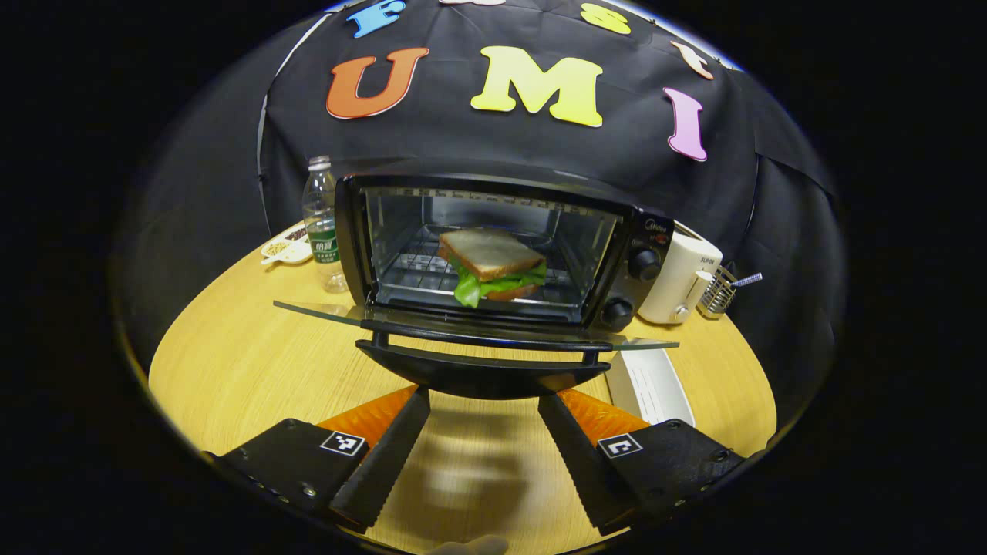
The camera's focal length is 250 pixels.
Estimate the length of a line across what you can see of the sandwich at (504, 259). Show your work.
Real size ~ 9.4 cm
Opposite edges: (456, 271), (537, 252)
Size in pixels = sqrt((537 - 456)**2 + (271 - 252)**2) = 83 px
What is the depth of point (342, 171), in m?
0.529
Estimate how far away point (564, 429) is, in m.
0.093
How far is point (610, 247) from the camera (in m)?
0.211
